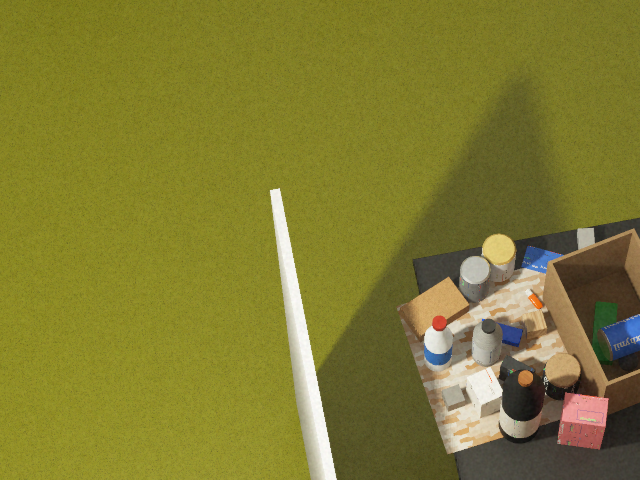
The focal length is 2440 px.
Question: Tell me if the ball near <628, 362> is nearer to the camera than 11 meters. Return a boolean.
Answer: True

Question: As seen in the photo, which lies farther from the camera: the spot at pixel <400, 7> or the box near <484, 392>?
Answer: spot at pixel <400, 7>

Question: Need depth of the block near <534, 324> from the camera. Measure in m. Roughly is fine.
Answer: 5.3

Question: How far does the camera sit from the can near <474, 279>? Measure in m. Roughly is fine.
Answer: 5.3

Question: Please give distance of the spot at pixel <452, 306> from the can near <474, 279>. Measure in m. Roughly is fine.
Answer: 0.1

Question: Please report the distance between the lens and the spot at pixel <452, 306>. Measure in m. Roughly is fine.
Answer: 5.3

